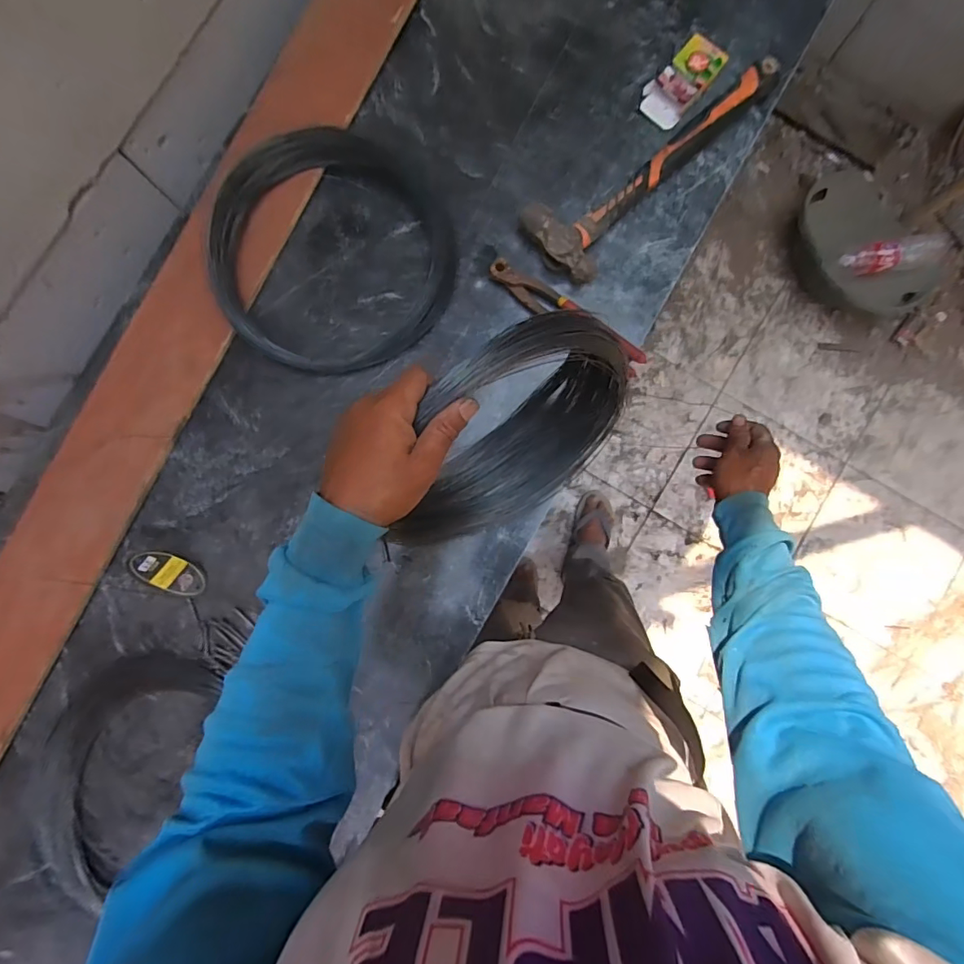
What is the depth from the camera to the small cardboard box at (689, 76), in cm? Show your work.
Edge pixels: (713, 43), (648, 120)
Real span across the view ≈ 12.9 cm
Span in the image = √((713 − 648)² + (120 − 43)²) = 101 px
Focal length ≈ 490 px
Depth = focal length × real span ÷ span in the image = 490 × 12.9 ÷ 101 = 62.6 cm
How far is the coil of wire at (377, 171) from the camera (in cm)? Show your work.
Edge pixels: (207, 251), (458, 251)
Real span across the view ≈ 31.1 cm
Span in the image = 458 − 207 = 251 px
Depth = focal length × real span ÷ span in the image = 490 × 31.1 ÷ 251 = 60.7 cm
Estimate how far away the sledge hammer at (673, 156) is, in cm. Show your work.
Edge pixels: (521, 232), (779, 70)
Real span across the view ≈ 38.0 cm
Span in the image = √((779 − 521)² + (232 − 70)²) = 305 px
Depth = focal length × real span ÷ span in the image = 490 × 38.0 ÷ 305 = 61.0 cm
